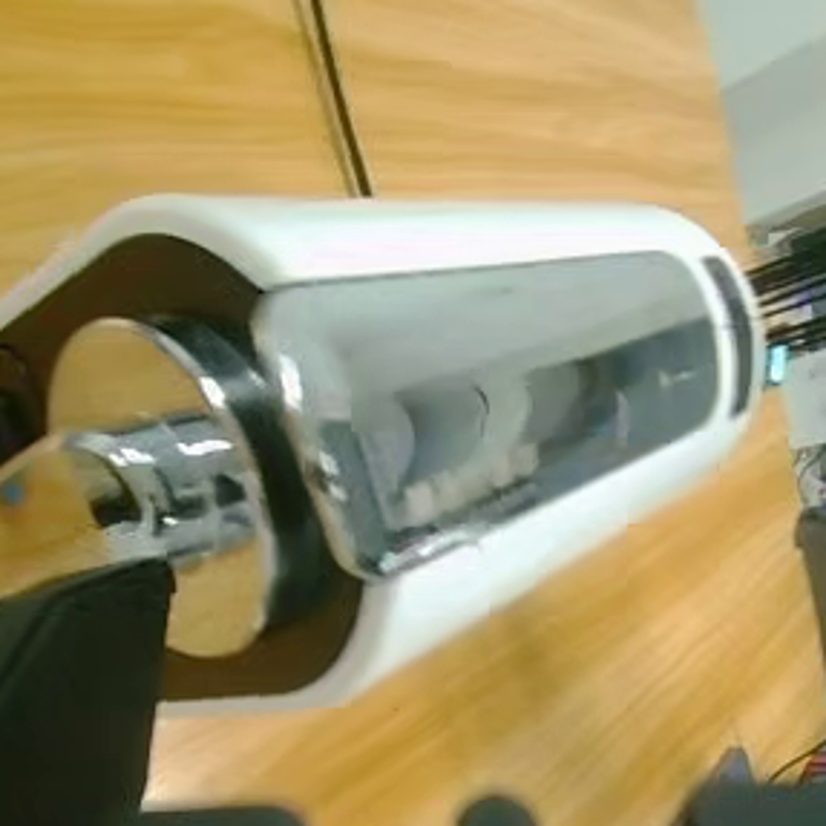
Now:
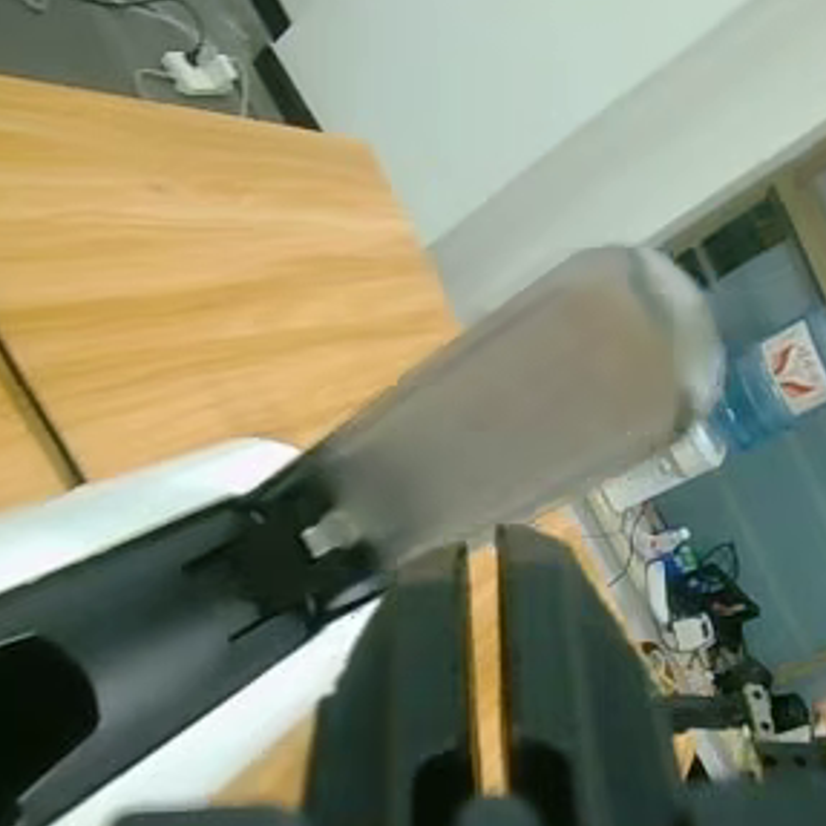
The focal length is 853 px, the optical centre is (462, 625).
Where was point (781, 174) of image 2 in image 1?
out of view
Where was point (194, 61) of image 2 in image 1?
out of view
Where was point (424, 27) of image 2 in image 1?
out of view
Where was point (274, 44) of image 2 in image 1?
out of view
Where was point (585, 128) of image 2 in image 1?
out of view
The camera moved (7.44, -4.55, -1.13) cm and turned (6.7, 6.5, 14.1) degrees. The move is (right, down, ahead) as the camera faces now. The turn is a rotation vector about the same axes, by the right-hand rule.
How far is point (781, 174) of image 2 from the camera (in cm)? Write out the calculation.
Match in image 1: out of view, so can't triangulate
Estimated depth ≈ 229.2 cm
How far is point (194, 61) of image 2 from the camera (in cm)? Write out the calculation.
Match in image 1: out of view, so can't triangulate
Estimated depth ≈ 191.9 cm
